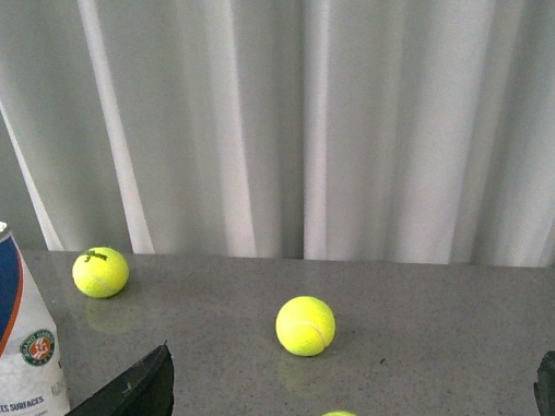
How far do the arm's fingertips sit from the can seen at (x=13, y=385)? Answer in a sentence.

The can seen at (x=13, y=385) is located 32.6 centimeters from the end effector's fingertips.

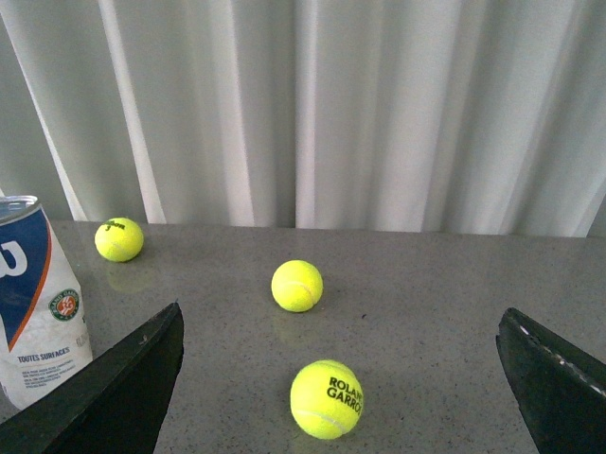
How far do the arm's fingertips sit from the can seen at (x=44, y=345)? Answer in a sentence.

The can seen at (x=44, y=345) is located 32.9 centimeters from the end effector's fingertips.

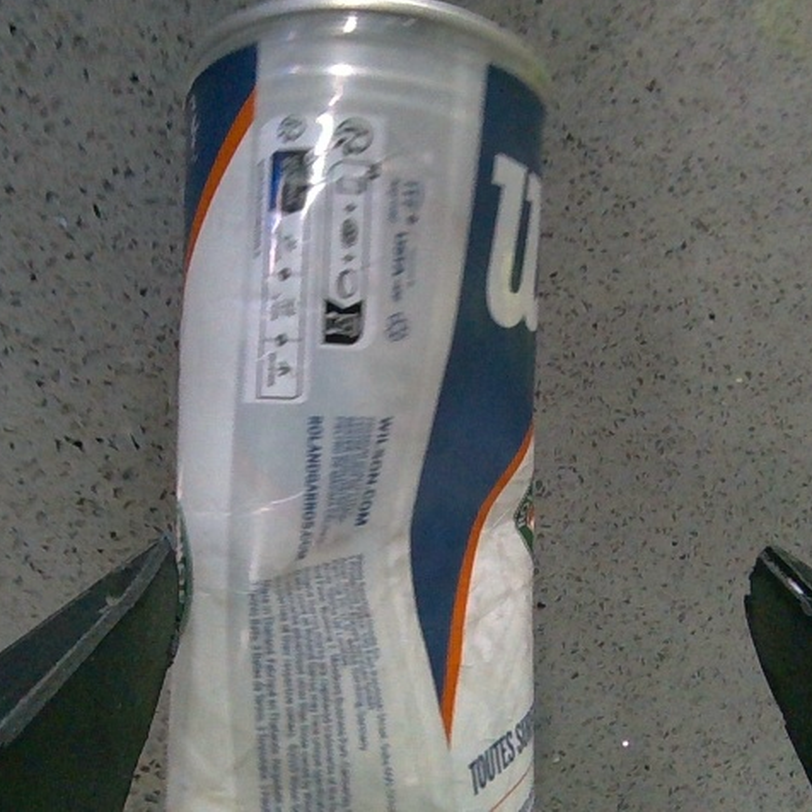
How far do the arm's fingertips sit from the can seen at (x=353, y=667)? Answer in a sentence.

The can seen at (x=353, y=667) is located 2.1 centimeters from the end effector's fingertips.

